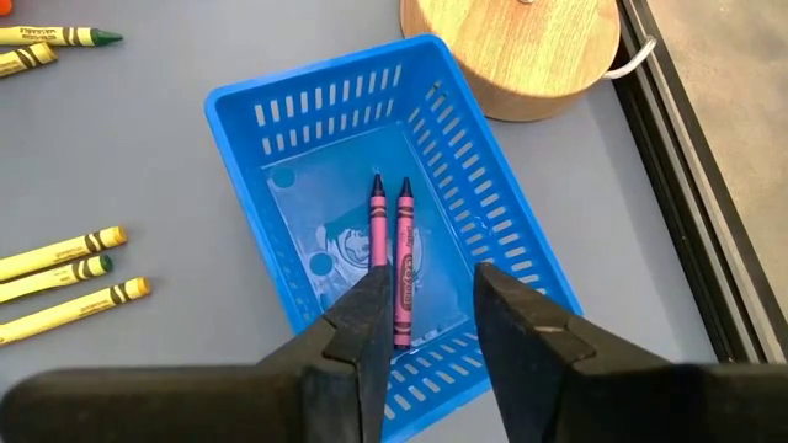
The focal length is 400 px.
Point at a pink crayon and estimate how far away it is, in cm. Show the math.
Position in the image: (403, 309)
Opposite edges: (402, 349), (407, 179)
Size in the image = sqrt((407 - 402)^2 + (349 - 179)^2) = 170 px
True size: about 8.9 cm
Distance from the camera = focal length * true size / size in the image = 400 * 8.9 / 170 = 20.9 cm
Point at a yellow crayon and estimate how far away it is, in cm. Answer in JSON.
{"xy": [102, 300], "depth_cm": 17.7}
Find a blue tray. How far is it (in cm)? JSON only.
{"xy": [371, 112], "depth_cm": 21.8}
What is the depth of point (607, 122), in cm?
27.6
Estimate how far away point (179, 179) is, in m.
0.203
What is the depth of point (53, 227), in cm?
18.5
